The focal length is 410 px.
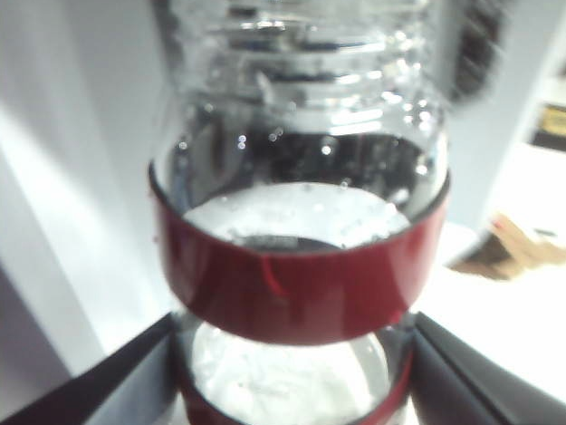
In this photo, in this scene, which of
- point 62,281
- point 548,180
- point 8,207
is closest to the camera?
point 8,207

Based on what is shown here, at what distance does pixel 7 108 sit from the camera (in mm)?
96

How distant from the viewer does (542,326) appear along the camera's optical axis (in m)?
0.248

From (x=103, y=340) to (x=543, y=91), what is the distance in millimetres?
224

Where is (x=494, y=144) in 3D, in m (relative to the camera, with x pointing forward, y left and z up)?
(0.220, -0.113, 0.036)

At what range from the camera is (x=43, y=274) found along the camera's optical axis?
11.6 centimetres

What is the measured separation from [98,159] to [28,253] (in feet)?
0.102

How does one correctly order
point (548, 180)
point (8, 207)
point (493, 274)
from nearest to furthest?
point (8, 207)
point (493, 274)
point (548, 180)

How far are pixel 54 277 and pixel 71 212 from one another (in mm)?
19

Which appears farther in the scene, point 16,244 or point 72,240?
point 72,240

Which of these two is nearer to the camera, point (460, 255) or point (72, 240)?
point (72, 240)

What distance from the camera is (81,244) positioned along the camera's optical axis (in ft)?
0.429

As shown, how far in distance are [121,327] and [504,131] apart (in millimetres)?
205

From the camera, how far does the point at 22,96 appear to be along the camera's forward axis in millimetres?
97

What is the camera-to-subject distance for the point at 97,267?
0.140 metres

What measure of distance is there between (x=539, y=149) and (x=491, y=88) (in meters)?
0.235

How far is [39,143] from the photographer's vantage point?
0.107m

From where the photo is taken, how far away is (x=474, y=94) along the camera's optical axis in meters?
0.207

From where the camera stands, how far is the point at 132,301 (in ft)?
0.544

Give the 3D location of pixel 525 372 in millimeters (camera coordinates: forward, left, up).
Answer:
(227, -135, -89)

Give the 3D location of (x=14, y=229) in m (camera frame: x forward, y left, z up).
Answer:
(0.104, 0.067, -0.004)

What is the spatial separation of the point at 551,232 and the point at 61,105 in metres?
0.331

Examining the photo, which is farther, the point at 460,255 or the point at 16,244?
the point at 460,255
